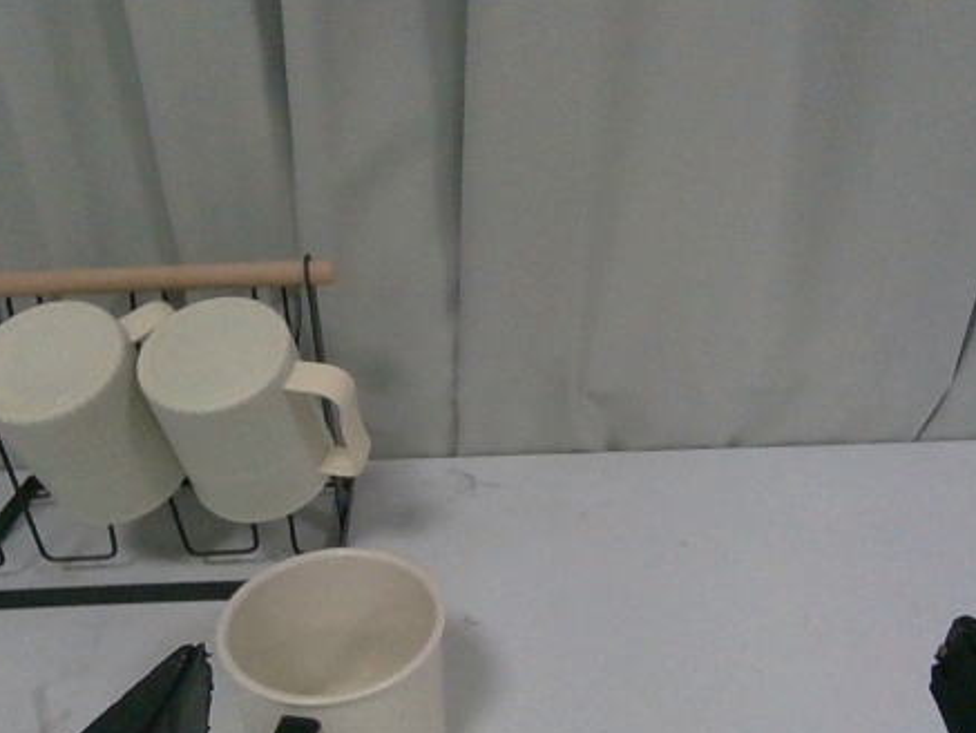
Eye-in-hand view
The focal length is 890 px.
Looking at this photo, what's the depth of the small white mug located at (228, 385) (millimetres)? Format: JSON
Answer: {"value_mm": 410}
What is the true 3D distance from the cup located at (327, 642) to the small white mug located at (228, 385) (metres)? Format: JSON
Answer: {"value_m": 0.132}
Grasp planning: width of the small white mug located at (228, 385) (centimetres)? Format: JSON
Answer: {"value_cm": 8.4}
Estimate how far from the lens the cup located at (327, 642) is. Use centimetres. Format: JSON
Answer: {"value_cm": 43.3}
